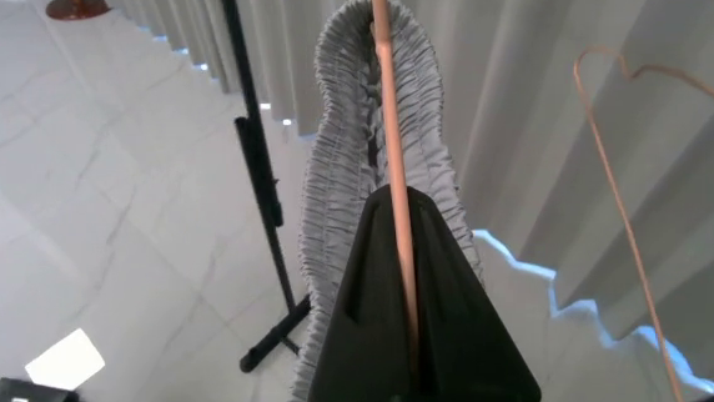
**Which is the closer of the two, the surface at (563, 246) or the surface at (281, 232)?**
the surface at (563, 246)

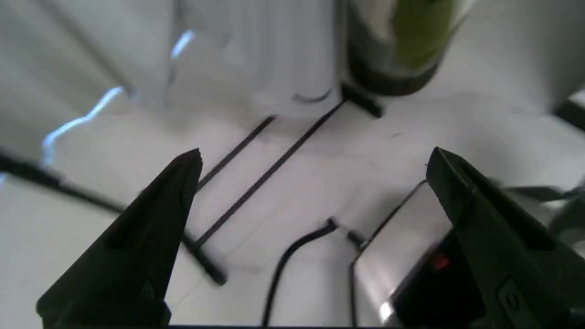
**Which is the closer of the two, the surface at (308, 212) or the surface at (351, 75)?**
the surface at (308, 212)

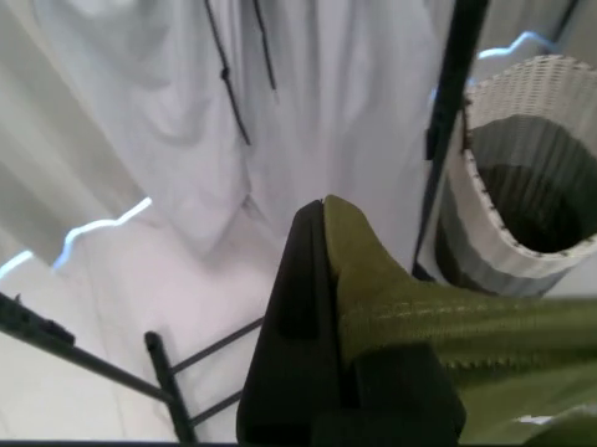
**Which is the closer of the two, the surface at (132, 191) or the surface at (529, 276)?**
the surface at (529, 276)

